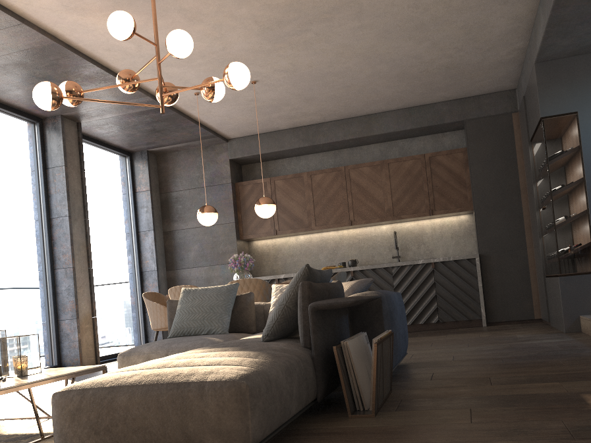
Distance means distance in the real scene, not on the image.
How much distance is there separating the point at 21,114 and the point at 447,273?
18.1 ft

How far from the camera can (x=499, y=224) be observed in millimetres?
7594

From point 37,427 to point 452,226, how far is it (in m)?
6.35

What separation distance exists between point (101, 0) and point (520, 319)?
5955 mm

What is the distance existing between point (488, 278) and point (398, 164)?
1991 millimetres

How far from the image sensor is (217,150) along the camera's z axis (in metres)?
8.86

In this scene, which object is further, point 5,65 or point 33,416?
point 5,65

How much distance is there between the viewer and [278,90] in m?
7.02

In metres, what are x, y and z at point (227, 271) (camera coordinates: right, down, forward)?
(-1.01, 0.75, 8.63)

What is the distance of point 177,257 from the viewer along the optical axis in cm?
888

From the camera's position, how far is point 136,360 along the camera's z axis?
410cm

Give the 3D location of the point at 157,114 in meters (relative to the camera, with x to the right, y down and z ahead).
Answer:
(-1.69, -1.30, 7.33)

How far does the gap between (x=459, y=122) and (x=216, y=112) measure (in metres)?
3.25

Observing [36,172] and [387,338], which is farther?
[36,172]

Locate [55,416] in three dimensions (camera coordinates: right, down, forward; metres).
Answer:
(-0.95, 0.77, 2.25)

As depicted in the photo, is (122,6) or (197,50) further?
(197,50)

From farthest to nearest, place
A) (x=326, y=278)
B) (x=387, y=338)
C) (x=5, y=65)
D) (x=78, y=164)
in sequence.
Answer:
(x=78, y=164) → (x=5, y=65) → (x=326, y=278) → (x=387, y=338)

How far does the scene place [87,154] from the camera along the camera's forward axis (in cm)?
791

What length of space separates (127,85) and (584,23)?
12.9 feet

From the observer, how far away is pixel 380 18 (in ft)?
17.9

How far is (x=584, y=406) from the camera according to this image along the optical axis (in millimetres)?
2524

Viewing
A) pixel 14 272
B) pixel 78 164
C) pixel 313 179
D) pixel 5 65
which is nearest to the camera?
pixel 5 65

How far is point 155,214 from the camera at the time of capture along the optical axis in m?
8.84
